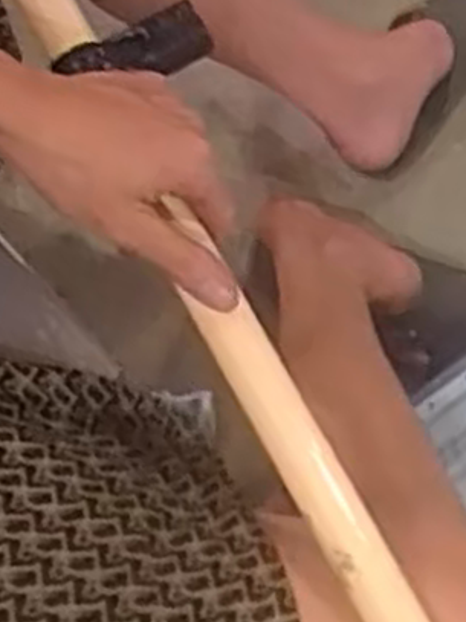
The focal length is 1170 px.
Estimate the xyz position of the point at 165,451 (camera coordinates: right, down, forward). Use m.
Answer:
(-0.036, 0.074, 0.636)

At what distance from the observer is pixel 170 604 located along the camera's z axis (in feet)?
1.824

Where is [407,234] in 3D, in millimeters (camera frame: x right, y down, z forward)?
(160, -71, 1071)

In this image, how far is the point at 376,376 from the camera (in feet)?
2.494

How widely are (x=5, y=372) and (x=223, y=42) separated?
1.223ft

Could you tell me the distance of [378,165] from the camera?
103.0cm

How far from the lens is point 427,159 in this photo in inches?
42.18

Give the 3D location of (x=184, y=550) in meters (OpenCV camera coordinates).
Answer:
(-0.023, 0.113, 0.575)

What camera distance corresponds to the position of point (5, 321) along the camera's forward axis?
2.194ft

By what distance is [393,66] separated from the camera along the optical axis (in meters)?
0.980

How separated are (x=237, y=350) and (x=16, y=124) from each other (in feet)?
0.493

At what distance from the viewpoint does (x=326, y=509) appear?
557 mm

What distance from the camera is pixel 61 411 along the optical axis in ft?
2.113

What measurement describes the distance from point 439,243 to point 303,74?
23.6 centimetres

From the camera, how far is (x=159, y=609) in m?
0.553
